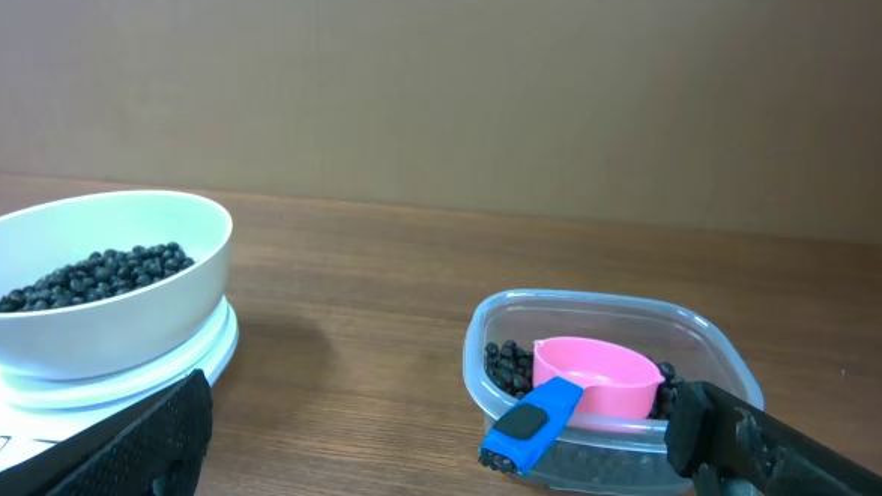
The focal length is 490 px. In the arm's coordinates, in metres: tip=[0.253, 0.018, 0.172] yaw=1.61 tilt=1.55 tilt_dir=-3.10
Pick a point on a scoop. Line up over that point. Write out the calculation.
Scoop: at (579, 388)
Going straight down, the gripper lands: below the picture
Gap right in the picture ≈ 0.072 m
Gap up in the picture ≈ 0.120 m
Picture right, in the arm's axes = (cos(yaw), sin(yaw)) = (cos(1.61), sin(1.61)) = (-0.039, 0.999)
Picture up, in the arm's axes = (-sin(yaw), cos(yaw)) = (-0.999, -0.039)
Move = gap right × picture right + gap up × picture up = 0.072 × (-0.039, 0.999) + 0.120 × (-0.999, -0.039) = (-0.123, 0.067) m
Target = tip + move = (0.253, 0.018) + (-0.123, 0.067) = (0.130, 0.085) m
Length of the move = √((-0.123)² + 0.067²) = 0.140 m
Already lined up (within 0.02 m)? 0.140 ≥ 0.02, so no
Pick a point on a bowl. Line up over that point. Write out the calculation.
Bowl: at (84, 340)
Going straight down, the gripper lands: below the picture
Gap right in the picture ≈ -0.194 m
Gap up in the picture ≈ 0.136 m
Picture right, in the arm's axes = (cos(yaw), sin(yaw)) = (cos(1.61), sin(1.61)) = (-0.039, 0.999)
Picture up, in the arm's axes = (-sin(yaw), cos(yaw)) = (-0.999, -0.039)
Move = gap right × picture right + gap up × picture up = -0.194 × (-0.039, 0.999) + 0.136 × (-0.999, -0.039) = (-0.128, -0.199) m
Target = tip + move = (0.253, 0.018) + (-0.128, -0.199) = (0.125, -0.181) m
Length of the move = √((-0.128)² + (-0.199)²) = 0.237 m
Already lined up (within 0.02 m)? 0.237 ≥ 0.02, so no
